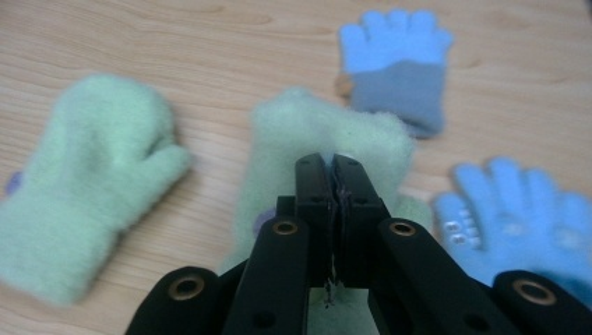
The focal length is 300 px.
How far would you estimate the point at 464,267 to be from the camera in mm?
146

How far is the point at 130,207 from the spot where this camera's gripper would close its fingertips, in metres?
0.093

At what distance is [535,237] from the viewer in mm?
154

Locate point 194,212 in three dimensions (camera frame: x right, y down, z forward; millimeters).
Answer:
(-53, 24, 161)

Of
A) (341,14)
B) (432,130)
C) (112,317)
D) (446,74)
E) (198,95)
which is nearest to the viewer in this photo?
(112,317)

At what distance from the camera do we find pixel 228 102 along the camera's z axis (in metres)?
0.199

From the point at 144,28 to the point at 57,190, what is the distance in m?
0.147

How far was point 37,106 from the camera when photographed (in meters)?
0.189

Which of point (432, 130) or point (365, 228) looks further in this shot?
point (432, 130)

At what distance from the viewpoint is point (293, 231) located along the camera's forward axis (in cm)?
7.1

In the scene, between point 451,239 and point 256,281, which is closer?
point 256,281

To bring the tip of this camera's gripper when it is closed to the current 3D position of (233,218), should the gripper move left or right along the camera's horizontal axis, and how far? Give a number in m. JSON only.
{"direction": "left", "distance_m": 0.041}

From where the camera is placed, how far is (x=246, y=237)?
14.8 centimetres

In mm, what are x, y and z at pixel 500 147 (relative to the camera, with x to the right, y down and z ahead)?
(133, -13, 195)

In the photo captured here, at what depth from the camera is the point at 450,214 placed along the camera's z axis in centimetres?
16.0

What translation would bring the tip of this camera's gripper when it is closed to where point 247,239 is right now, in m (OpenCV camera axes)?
(-0.032, 0.028, 0.034)

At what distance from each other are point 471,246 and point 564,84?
0.173m

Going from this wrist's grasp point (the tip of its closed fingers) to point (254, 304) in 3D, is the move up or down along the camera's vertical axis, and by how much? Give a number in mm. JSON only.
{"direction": "down", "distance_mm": 16}

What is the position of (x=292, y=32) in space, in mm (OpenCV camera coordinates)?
(-2, -106, 239)

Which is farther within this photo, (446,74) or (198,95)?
(446,74)

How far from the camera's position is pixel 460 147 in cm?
19.3

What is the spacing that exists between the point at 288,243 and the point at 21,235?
137 millimetres

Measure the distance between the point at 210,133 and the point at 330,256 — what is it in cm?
13.1

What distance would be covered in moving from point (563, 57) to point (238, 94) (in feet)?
0.858

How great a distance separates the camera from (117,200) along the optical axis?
0.466 ft

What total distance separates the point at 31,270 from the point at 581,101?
34.5 cm

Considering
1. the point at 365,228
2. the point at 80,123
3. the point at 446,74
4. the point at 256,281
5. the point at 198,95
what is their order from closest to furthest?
1. the point at 256,281
2. the point at 365,228
3. the point at 80,123
4. the point at 198,95
5. the point at 446,74
